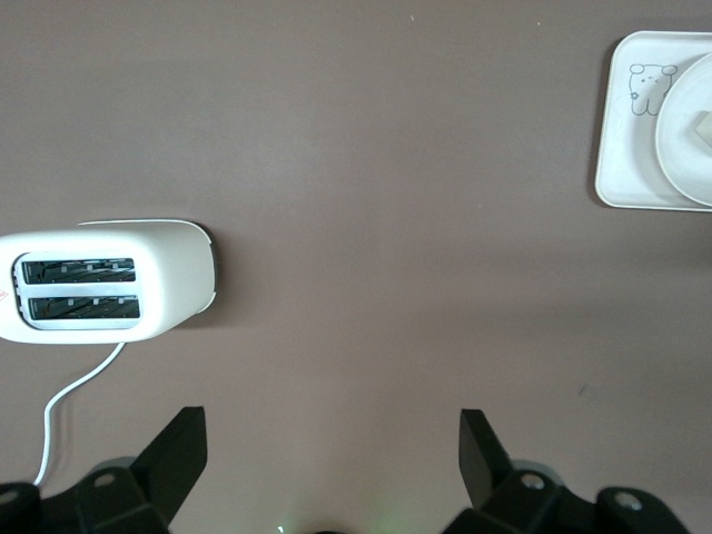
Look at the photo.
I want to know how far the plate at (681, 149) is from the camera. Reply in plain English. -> It's about 0.57 m away.
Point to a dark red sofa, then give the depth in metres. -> I don't see any dark red sofa in this image.
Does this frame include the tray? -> yes
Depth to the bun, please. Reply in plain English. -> I can't answer that: there isn't a bun in the photo.
